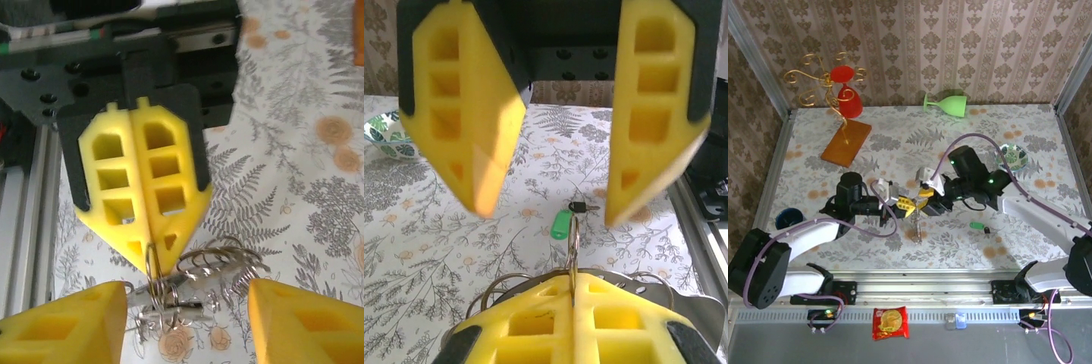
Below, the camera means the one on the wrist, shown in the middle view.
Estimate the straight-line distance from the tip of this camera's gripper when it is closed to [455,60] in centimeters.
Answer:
8.1

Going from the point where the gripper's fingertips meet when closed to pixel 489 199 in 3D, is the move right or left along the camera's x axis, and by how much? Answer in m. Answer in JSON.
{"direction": "left", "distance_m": 0.028}

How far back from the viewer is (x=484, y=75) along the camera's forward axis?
95 mm

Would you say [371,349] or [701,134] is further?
[371,349]

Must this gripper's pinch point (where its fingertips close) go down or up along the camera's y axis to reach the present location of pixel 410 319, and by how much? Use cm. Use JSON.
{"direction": "down", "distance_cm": 8.5}

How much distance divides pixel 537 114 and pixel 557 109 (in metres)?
0.054

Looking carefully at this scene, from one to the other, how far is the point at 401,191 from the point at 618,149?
1.296 ft

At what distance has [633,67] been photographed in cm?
7.6

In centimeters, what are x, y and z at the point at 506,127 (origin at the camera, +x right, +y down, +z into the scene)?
(-1.5, -2.1, 11.4)

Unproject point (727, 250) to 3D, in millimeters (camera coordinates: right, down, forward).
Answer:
(206, 78, 319)

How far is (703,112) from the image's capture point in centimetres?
7.3

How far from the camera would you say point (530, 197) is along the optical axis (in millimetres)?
399

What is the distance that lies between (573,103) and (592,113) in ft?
0.321

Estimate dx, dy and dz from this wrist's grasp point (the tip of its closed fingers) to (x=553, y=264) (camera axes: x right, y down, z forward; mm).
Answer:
(-1, 52, 215)

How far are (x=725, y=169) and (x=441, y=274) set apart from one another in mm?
380

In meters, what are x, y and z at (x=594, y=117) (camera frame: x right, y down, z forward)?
(0.100, -0.135, 0.608)

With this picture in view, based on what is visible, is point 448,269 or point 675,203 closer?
point 448,269

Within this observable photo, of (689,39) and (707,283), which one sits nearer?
(689,39)

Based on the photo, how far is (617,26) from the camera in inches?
4.37

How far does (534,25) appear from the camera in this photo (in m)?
0.117

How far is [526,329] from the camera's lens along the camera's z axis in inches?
2.90

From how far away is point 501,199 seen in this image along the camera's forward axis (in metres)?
0.396

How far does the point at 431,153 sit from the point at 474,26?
4.0 centimetres

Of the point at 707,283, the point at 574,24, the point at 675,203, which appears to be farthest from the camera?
the point at 675,203

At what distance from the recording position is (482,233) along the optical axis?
1.136 feet

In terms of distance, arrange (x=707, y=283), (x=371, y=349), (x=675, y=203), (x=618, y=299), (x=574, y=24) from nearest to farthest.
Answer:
(x=618, y=299), (x=574, y=24), (x=371, y=349), (x=707, y=283), (x=675, y=203)

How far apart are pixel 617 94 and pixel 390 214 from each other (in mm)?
366
